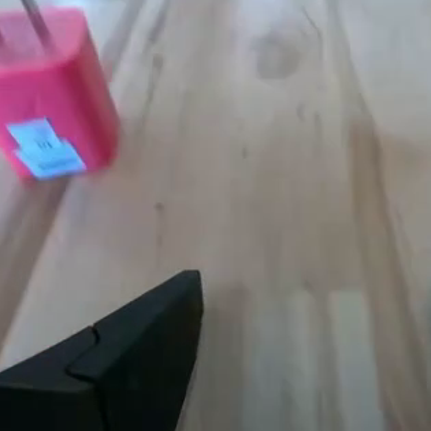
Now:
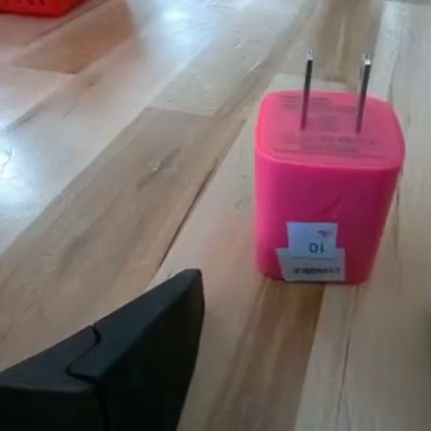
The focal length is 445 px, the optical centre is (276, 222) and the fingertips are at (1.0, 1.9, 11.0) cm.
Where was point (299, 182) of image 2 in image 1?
out of view
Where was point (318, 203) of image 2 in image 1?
[20, 104]
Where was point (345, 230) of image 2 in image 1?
[57, 122]
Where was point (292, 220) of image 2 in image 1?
[9, 124]
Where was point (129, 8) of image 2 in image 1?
out of view
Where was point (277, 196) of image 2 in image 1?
out of view
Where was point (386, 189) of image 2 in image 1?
[77, 80]
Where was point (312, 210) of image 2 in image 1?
[19, 111]
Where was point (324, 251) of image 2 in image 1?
[52, 145]
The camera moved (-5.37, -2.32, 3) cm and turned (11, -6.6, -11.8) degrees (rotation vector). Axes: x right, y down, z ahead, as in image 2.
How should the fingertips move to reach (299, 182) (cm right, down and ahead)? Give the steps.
Match in image 1: out of view, so can't triangulate
Estimated depth ≈ 8.9 cm
Right of the camera = (x - centre x) · depth / focal length = (299 - 276) · 8.9 / 445 = 0.5 cm
Down from the camera = (y - centre y) · depth / focal length = (182 - 222) · 8.9 / 445 = -0.8 cm
Offset = (right, down, depth) - fingertips = (0.5, -0.8, 8.9) - (1.0, 1.9, 11.0) = (-0.5, -2.7, -2.1) cm
Would the fingertips close on that exact spot? no
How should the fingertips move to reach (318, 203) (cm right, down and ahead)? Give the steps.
Match in image 1: (20, 104)
Lens distortion: small
Without the rotation = (20, 104) rotated by (-11, 6.6, 11.8) degrees = (110, 155)
Disparity in x = 110 - 318 = -208 px
Pixels from centre = 110 - 276 = -166 px
Depth = (focal length · move right - pixels from centre · move ahead) / disparity = (445 · (-5.37) - (-166) · 3) / (-208) = (-2389.65 - (-498)) / (-208) = -1891.65 / (-208) = 9.1 cm
Right of the camera = (x - centre x) · depth / focal length = (318 - 276) · 9.1 / 445 = 0.9 cm
Down from the camera = (y - centre y) · depth / focal length = (203 - 222) · 9.1 / 445 = -0.4 cm
Offset = (right, down, depth) - fingertips = (0.9, -0.4, 9.1) - (1.0, 1.9, 11.0) = (-0.1, -2.3, -1.9) cm
Would the fingertips close on that exact spot? no
